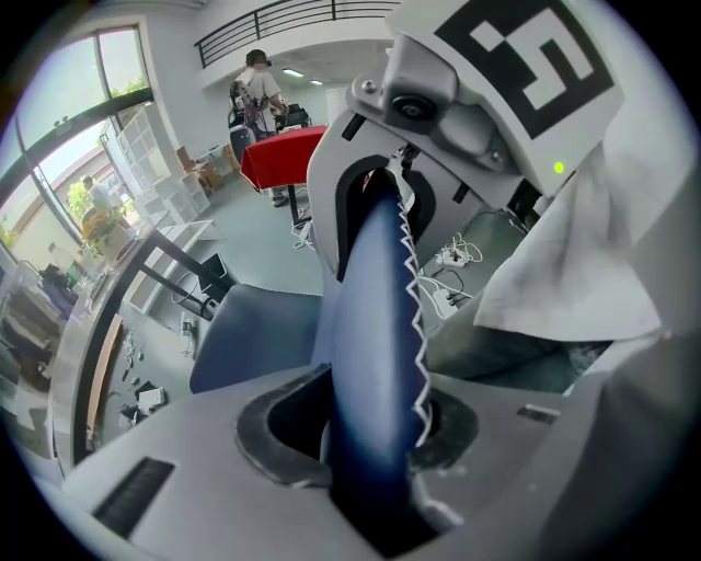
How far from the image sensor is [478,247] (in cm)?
119.3

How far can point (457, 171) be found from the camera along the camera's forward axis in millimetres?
68

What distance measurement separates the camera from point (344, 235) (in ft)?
0.338

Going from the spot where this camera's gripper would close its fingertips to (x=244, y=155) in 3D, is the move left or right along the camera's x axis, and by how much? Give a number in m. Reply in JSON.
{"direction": "left", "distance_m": 0.715}

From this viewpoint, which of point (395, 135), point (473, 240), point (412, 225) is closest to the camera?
point (395, 135)

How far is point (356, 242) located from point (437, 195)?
0.056m

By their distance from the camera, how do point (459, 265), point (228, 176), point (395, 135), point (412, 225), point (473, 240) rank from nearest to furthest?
point (395, 135), point (412, 225), point (459, 265), point (473, 240), point (228, 176)

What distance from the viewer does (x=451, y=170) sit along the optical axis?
2.69 inches

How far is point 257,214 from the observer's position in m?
1.682

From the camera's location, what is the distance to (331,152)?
0.243ft

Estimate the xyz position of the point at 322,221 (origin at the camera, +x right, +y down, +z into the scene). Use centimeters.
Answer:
(-1.9, -3.7, 10.0)

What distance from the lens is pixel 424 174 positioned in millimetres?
76

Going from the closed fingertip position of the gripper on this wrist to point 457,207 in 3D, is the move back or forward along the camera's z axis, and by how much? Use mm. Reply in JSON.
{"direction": "back", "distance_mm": 29}

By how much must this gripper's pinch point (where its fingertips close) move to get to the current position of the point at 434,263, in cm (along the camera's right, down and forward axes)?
(57.4, -18.0, 99.6)

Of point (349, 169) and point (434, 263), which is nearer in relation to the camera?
point (349, 169)

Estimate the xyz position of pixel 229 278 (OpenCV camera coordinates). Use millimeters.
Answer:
(-702, -13, 815)

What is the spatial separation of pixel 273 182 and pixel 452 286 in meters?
1.387

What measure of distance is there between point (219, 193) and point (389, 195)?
375.0cm

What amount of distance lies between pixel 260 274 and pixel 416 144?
1321 millimetres

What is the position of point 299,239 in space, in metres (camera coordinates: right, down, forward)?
(-0.452, -0.357, 1.348)

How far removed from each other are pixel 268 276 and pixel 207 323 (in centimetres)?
56.3

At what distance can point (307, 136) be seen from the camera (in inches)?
29.12

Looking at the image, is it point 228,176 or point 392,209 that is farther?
point 228,176

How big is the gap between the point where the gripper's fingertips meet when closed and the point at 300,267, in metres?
1.139

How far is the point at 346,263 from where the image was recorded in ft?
0.380

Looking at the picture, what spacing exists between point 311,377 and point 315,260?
116.3cm

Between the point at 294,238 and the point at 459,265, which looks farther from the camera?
the point at 294,238
